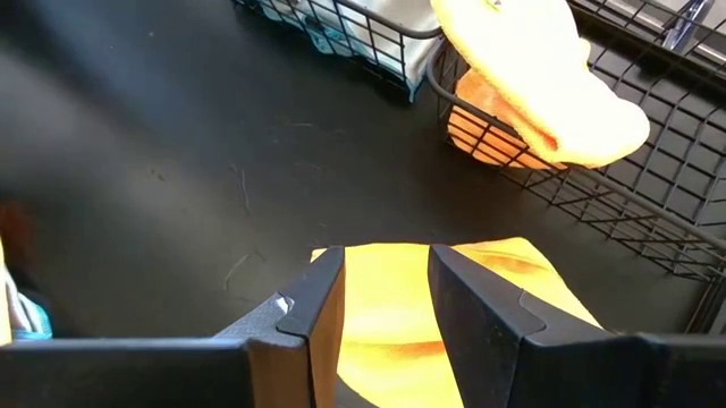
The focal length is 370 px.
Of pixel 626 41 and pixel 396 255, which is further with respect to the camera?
pixel 626 41

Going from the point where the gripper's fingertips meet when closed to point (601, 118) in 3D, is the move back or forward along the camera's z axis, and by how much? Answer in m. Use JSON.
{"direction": "forward", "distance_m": 0.103}

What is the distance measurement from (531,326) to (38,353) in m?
0.065

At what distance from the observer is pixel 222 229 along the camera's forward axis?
345 millimetres

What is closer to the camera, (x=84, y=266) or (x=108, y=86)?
(x=84, y=266)

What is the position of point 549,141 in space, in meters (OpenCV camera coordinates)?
(0.103, -0.033, 0.202)

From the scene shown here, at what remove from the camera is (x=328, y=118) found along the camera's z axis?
370 mm

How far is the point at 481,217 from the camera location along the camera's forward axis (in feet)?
1.106

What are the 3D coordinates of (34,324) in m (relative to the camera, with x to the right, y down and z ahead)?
(-0.277, 0.105, 0.312)

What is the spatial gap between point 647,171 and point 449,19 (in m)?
0.252

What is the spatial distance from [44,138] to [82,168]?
0.190 ft

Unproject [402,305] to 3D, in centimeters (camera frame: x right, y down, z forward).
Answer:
(3.3, 8.3, 29.7)

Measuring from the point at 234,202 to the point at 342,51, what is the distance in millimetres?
183

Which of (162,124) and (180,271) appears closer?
(180,271)

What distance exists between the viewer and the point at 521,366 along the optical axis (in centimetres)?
6.1

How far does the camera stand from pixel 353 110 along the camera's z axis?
0.371 meters

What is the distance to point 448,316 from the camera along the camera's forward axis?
0.299ft

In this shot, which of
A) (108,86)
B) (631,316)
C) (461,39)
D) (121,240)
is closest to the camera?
(461,39)

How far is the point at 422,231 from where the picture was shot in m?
0.336

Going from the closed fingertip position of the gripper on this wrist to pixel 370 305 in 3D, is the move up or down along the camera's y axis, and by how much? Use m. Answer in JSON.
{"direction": "down", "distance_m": 0.065}

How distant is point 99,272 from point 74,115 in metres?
0.173

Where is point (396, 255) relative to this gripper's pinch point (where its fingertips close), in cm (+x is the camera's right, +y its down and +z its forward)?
(1.9, 2.6, 20.1)

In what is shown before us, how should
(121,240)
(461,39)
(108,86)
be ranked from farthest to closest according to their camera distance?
(108,86) → (121,240) → (461,39)

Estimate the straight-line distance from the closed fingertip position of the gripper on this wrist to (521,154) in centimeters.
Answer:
19.5

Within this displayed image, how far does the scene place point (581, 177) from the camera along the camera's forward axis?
341mm

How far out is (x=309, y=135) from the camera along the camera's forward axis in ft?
1.200

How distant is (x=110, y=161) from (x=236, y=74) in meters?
0.154
